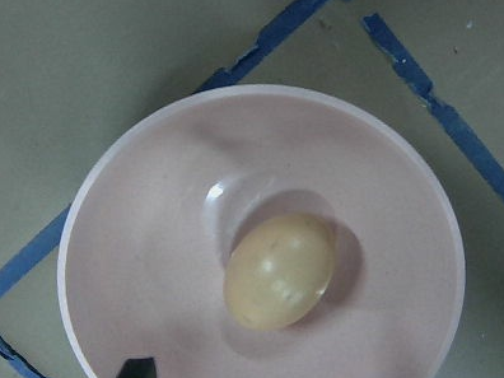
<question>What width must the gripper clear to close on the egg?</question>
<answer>0.046 meters</answer>
